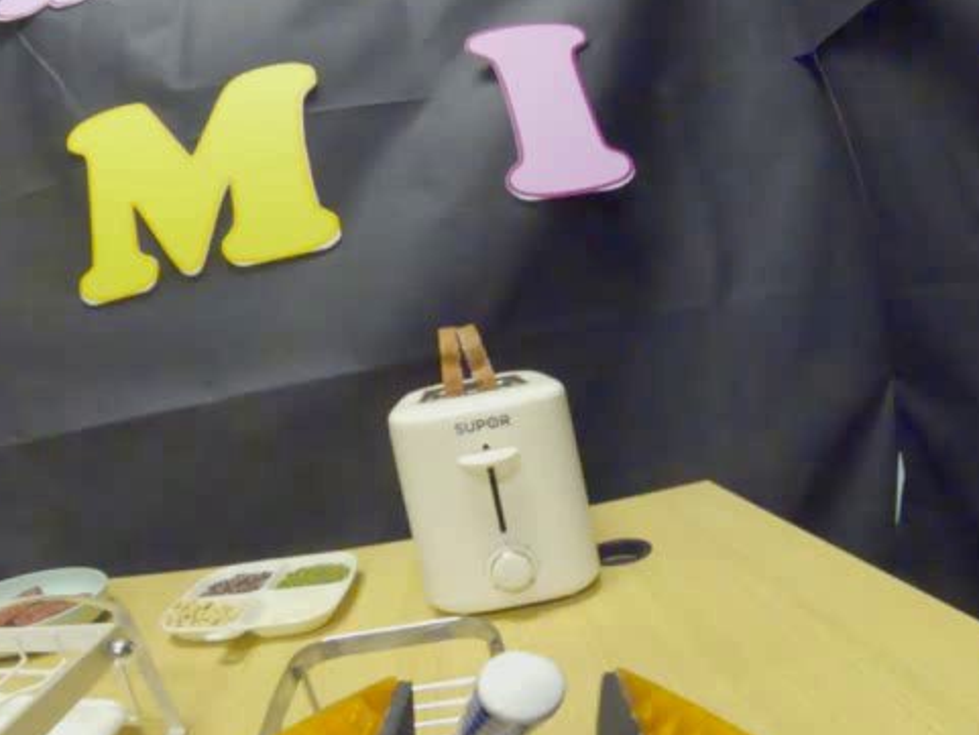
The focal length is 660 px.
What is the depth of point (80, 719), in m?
0.296
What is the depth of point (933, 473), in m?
0.688
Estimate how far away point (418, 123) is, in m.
0.664
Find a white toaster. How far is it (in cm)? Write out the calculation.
Position in the image: (483, 446)
Edge pixels: (408, 509), (582, 474)
Apparent size = √((582 - 408)² + (509 - 474)²) = 177 px
True size ≈ 11.2 cm
Distance from the camera = focal length · true size / apparent size = 660 · 11.2 / 177 = 41.8 cm
